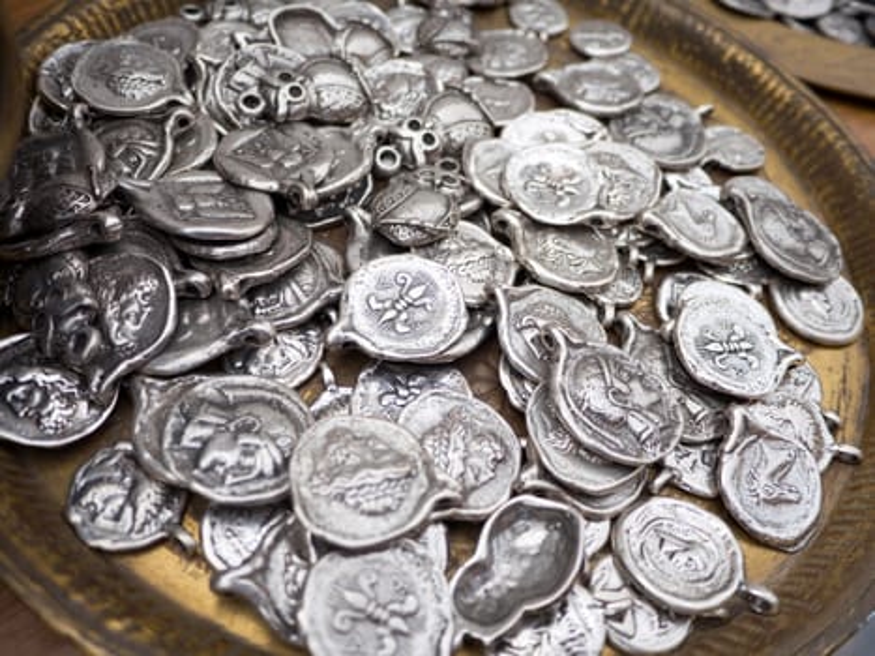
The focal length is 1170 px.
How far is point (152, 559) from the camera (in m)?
0.194
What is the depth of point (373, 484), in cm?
18.8
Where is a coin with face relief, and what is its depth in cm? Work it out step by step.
Pixel: (364, 480)
Endpoints: (291, 471), (458, 493)
Apparent span = √((458 - 291)² + (493 - 471)²) = 168 px
Real span ≈ 2.7 cm
Depth = focal length · real span / apparent span = 1170 · 2.7 / 168 = 18.8 cm
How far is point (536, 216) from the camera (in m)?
0.231
